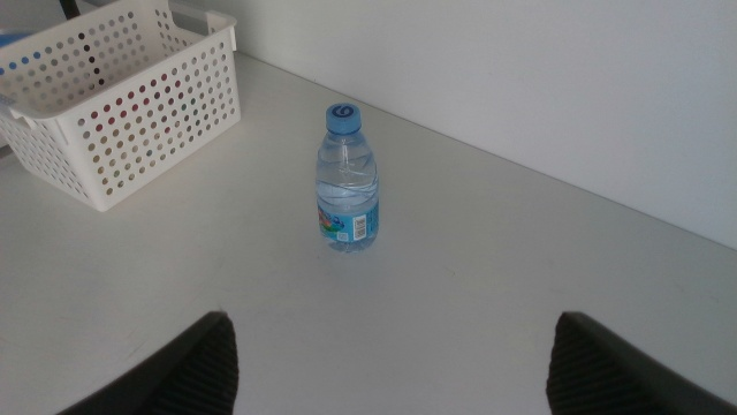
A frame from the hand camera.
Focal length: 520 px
depth at the dustbin at 127,93: 555 mm
Euclidean distance the dustbin at 127,93 to the bottle at 349,183: 268 mm
the bottle at 349,183 - width: 59 mm
camera-to-bottle at 349,183 distance: 481 mm
